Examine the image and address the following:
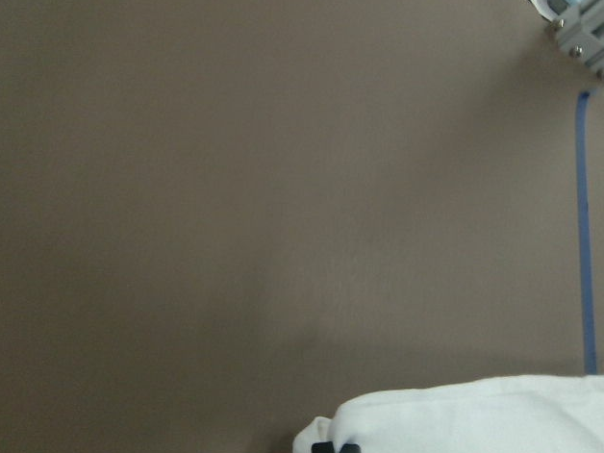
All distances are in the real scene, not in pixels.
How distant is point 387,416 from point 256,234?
9.7 cm

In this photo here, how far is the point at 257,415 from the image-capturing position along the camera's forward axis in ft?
0.58

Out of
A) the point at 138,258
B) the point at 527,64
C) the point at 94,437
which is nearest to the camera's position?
the point at 94,437

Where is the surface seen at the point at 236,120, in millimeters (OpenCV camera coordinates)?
(-33, -53, 223)

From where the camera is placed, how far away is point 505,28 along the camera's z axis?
1.145 ft

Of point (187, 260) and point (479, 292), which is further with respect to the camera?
point (479, 292)

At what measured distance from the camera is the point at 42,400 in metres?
0.15

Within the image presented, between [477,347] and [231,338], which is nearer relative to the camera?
[231,338]

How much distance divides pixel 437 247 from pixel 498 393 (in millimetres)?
79

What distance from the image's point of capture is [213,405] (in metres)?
0.17

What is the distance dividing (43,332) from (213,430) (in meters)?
0.07

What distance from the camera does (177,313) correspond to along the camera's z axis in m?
0.18

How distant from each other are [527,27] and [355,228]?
260mm

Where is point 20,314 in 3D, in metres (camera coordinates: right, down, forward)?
(-0.099, 0.031, 0.157)

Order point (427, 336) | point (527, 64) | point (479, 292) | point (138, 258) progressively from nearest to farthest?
point (138, 258) < point (427, 336) < point (479, 292) < point (527, 64)

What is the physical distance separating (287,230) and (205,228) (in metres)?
0.04

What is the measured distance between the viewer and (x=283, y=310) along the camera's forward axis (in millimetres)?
196

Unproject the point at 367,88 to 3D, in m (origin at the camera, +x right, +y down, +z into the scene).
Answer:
(0.039, -0.083, 0.268)

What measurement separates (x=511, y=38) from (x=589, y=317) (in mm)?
216

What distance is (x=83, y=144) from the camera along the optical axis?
0.617 ft

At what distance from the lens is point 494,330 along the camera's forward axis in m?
0.24

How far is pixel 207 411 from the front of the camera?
0.557ft

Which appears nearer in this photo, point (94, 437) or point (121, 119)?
point (94, 437)
